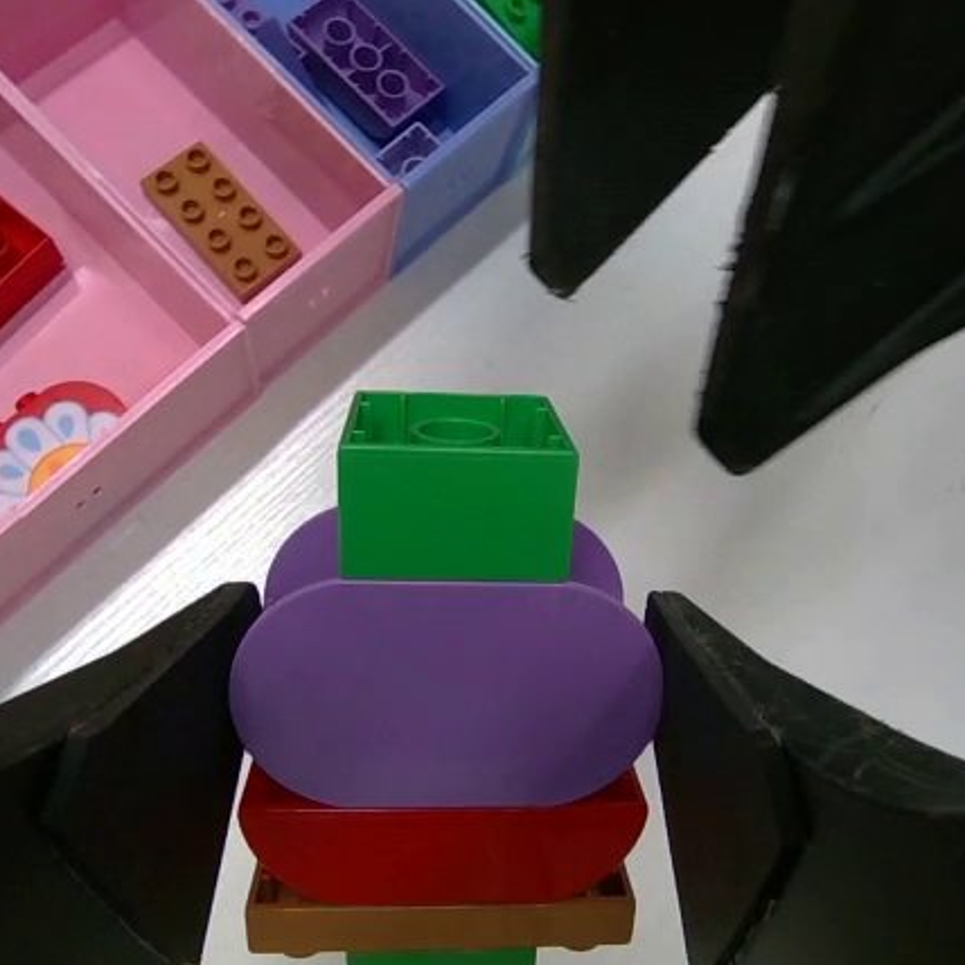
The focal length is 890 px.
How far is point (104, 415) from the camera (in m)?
0.315
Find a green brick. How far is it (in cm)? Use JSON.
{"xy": [456, 485], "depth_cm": 11.7}
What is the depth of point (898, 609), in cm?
39.3
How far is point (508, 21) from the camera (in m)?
0.380
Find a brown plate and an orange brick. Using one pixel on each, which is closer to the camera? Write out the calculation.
Brown plate: at (445, 916), depth ≈ 13.8 cm
Orange brick: at (224, 210), depth ≈ 36.1 cm
Comparison: 13.8 < 36.1
Closer: brown plate
